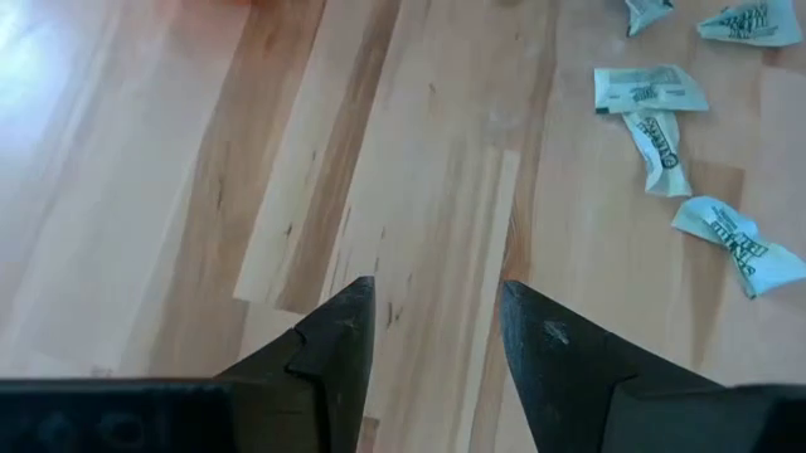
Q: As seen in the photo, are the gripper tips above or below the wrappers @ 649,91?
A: Below.
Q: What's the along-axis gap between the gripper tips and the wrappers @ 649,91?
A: 14.9 centimeters.
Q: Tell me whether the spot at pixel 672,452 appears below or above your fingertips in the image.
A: Below.
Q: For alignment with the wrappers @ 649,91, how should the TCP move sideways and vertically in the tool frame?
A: 12.8 centimeters to the right and 5.1 centimeters up.
